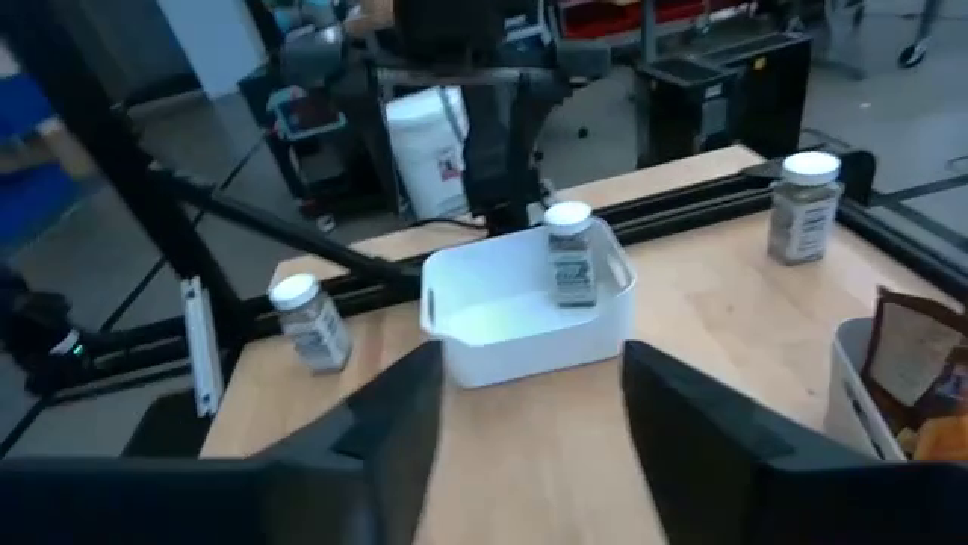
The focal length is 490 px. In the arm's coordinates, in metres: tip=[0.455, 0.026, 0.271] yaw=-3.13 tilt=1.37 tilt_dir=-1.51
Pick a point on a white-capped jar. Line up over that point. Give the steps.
White-capped jar: at (570, 256)
Spot straight below the gripper: below the picture
Error right in the picture ≈ 0.025 m
Error up in the picture ≈ 0.339 m
Picture right, in the arm's axes = (cos(yaw), sin(yaw)) = (cos(-3.13), sin(-3.13)) = (-1.000, -0.012)
Picture up, in the arm's axes = (-sin(yaw), cos(yaw)) = (0.012, -1.000)
Move = error right * picture right + error up * picture up = 0.025 * (-1.000, -0.012) + 0.339 * (0.012, -1.000) = (-0.021, -0.339) m
Goal = tip + move = (0.455, 0.026) + (-0.021, -0.339) = (0.434, -0.313) m
Distance to move = sqrt((-0.021)^2 + (-0.339)^2) = 0.340 m
Lined up before the move (within 0.02 m)? 0.340 >= 0.02, so no
